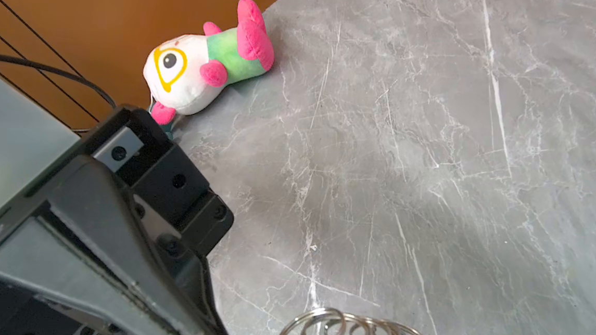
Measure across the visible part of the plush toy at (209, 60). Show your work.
Real size ≈ 17.8 cm
Edge pixels: (151, 94), (265, 29)
Size in the image = √((265 - 151)² + (94 - 29)²) = 131 px
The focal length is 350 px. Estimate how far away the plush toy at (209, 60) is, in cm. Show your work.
Depth = focal length × real size / size in the image = 350 × 17.8 / 131 = 47.6 cm
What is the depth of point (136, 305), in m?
0.101
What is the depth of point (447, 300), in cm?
30.6
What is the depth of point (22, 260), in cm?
10.9
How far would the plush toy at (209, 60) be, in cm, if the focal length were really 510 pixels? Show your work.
Depth = focal length × real size / size in the image = 510 × 17.8 / 131 = 69.3 cm
